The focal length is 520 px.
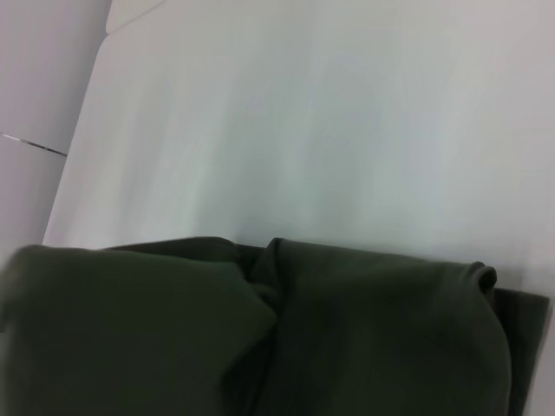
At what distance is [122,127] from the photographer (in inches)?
28.11

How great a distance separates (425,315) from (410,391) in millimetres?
38

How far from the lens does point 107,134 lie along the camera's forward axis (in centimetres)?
75.4

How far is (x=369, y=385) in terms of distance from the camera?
0.28 m

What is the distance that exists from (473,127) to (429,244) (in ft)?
0.23

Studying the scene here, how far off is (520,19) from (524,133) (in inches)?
2.75

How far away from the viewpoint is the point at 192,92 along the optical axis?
1.915 ft

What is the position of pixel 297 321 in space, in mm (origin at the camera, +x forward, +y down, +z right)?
(323, 68, 9)

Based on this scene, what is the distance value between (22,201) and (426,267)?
812mm

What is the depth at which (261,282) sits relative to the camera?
0.36 m

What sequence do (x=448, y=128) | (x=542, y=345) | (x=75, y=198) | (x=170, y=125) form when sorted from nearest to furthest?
(x=542, y=345) < (x=448, y=128) < (x=170, y=125) < (x=75, y=198)

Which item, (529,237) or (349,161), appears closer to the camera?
(529,237)

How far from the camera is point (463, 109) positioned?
0.31 metres

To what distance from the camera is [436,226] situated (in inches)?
11.92

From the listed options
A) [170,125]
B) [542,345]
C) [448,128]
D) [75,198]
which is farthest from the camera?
[75,198]

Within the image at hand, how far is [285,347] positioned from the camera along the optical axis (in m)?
0.32

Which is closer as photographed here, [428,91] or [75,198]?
[428,91]

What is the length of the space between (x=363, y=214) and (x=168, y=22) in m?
0.47

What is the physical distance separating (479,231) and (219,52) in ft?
1.22

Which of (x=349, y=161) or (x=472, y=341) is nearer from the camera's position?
(x=472, y=341)

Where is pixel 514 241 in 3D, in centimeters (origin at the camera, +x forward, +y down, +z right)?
(26.7, 1.6, 11.7)

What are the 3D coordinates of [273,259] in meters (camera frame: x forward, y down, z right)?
(0.358, 0.034, -0.006)

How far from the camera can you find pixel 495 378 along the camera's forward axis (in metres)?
0.24
